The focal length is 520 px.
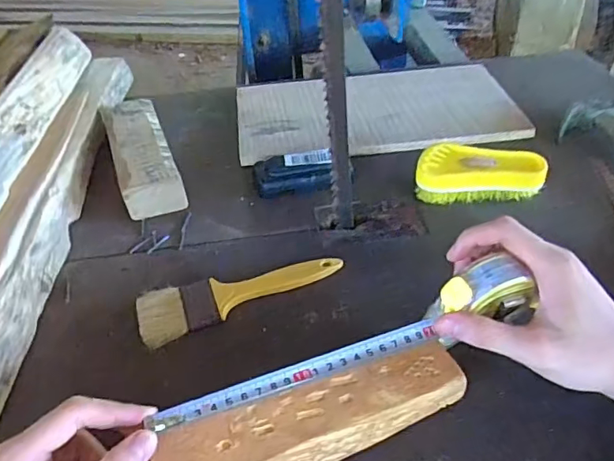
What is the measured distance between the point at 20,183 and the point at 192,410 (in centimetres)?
31.1

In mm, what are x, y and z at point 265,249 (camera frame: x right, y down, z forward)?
(-39, 18, 489)

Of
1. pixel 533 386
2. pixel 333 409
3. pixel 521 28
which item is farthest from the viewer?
pixel 521 28

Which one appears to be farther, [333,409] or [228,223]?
[228,223]

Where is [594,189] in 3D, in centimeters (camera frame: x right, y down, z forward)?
(29.4, -4.2, 53.1)

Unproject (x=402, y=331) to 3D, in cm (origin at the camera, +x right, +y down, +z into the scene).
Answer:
(6.8, 7.2, 36.9)

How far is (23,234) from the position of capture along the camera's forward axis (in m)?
0.460

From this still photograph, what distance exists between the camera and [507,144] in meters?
0.591

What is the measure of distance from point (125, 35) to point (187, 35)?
307 mm

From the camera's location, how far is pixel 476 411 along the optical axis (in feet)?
1.168

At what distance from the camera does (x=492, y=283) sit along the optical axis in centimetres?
33.8

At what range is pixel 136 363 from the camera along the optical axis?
399 millimetres

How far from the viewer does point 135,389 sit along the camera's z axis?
375mm

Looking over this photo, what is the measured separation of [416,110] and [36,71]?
0.455 m

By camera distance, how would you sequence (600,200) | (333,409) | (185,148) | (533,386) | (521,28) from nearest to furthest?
1. (333,409)
2. (533,386)
3. (600,200)
4. (185,148)
5. (521,28)

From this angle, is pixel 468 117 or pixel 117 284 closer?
pixel 117 284

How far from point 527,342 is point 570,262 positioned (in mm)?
60

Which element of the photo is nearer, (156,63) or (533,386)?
(533,386)

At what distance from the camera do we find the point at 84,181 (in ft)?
1.856

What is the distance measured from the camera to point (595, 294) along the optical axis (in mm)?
337

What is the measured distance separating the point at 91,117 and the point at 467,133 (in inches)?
17.52

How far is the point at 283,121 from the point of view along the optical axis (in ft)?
2.075

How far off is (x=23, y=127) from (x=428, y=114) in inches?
18.01
